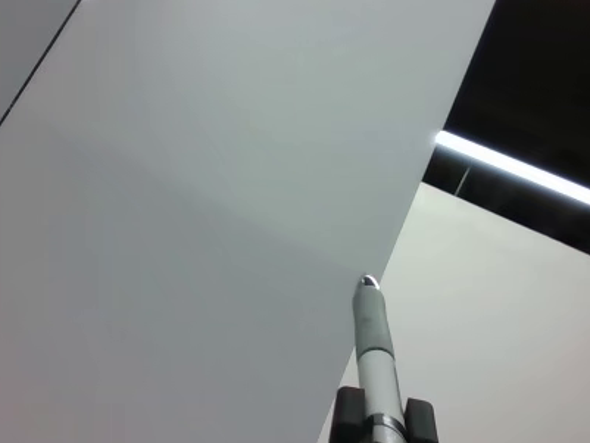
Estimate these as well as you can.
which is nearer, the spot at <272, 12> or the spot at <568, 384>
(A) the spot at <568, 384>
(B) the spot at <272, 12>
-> (B) the spot at <272, 12>
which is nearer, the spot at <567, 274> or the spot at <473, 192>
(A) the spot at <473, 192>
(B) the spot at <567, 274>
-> (B) the spot at <567, 274>
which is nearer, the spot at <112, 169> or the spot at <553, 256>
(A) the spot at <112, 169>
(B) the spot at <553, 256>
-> (A) the spot at <112, 169>
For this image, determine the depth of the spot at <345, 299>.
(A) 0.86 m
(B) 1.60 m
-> (A) 0.86 m
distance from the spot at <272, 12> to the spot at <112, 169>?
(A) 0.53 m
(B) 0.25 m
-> (B) 0.25 m
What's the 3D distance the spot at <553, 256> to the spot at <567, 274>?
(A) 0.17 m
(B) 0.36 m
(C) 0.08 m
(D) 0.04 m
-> (C) 0.08 m
